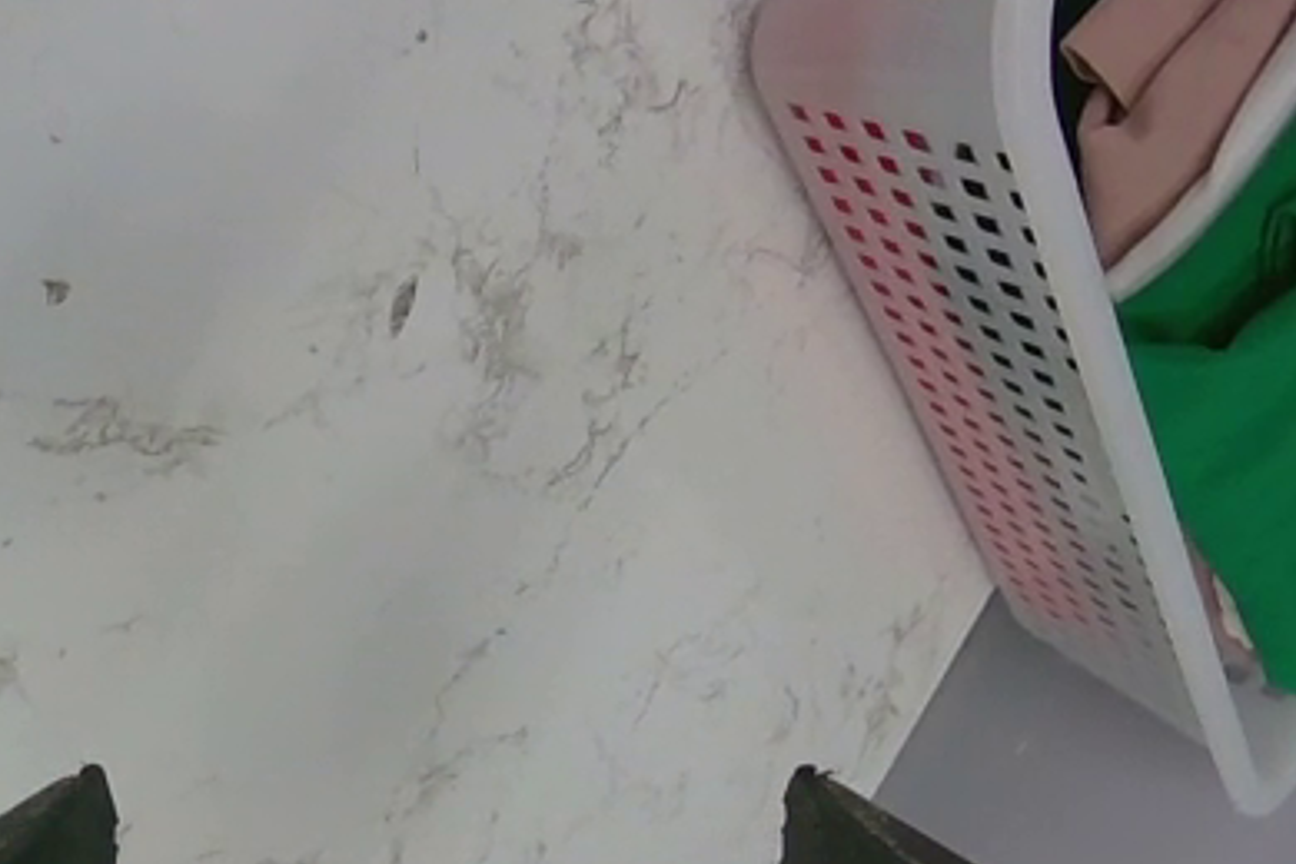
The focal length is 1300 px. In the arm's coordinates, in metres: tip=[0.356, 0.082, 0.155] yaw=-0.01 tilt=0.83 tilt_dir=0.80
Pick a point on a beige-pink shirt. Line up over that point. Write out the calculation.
Beige-pink shirt: pixel (1231, 8)
Spot straight below the gripper: (11, 562)
Error right in the picture ≈ 0.253 m
Error up in the picture ≈ 0.112 m
Picture right, in the arm's axes = (cos(yaw), sin(yaw)) = (cos(-0.01), sin(-0.01)) = (1.000, -0.010)
Picture up, in the arm's axes = (-sin(yaw), cos(yaw)) = (0.010, 1.000)
Move = error right · picture right + error up · picture up = 0.253 · (1.000, -0.010) + 0.112 · (0.010, 1.000) = (0.254, 0.109) m
Goal = tip + move = (0.356, 0.082) + (0.254, 0.109) = (0.610, 0.191) m
Length of the move = √(0.254² + 0.109²) = 0.276 m
Lined up before the move (within 0.02 m)? 0.276 ≥ 0.02, so no
